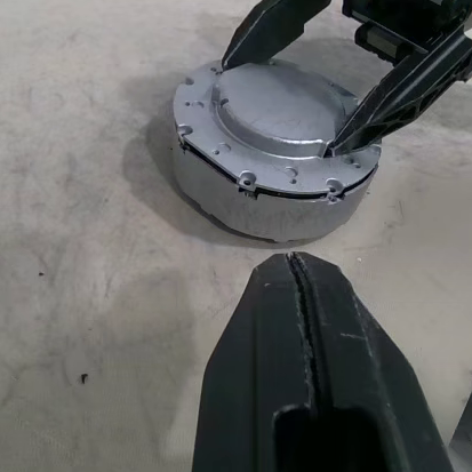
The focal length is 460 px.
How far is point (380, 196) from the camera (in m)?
0.23
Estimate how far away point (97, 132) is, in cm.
22.5
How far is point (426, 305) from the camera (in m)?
0.19
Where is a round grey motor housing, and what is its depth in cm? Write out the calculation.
Pixel: (257, 126)
Endpoints: (174, 151), (380, 151)
Apparent size = 380 − 174 = 206 px
Actual size ≈ 8.6 cm
Distance from the camera = focal length × actual size ÷ apparent size = 460 × 8.6 ÷ 206 = 19.2 cm
